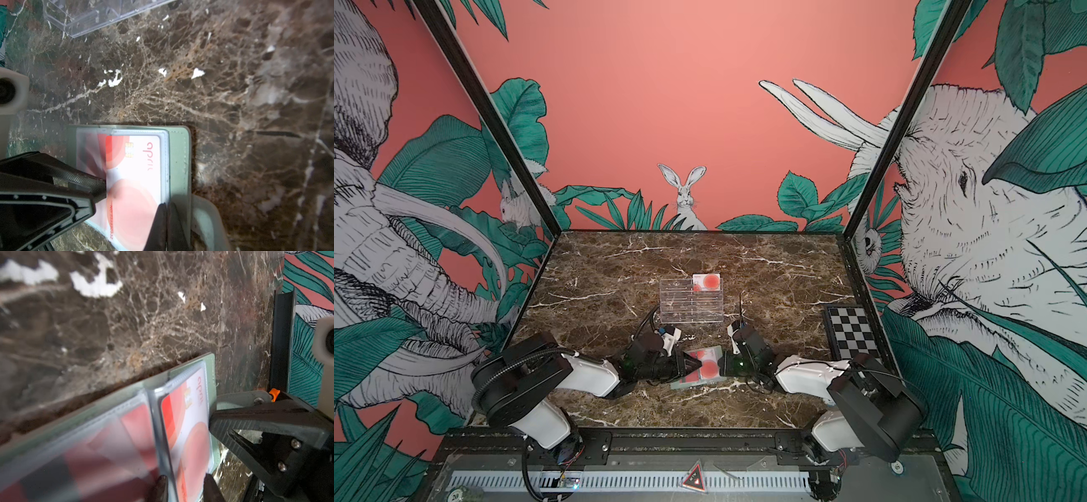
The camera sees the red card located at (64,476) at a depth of 5.5 cm.
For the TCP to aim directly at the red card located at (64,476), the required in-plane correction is 3.8 cm left and 3.9 cm up.
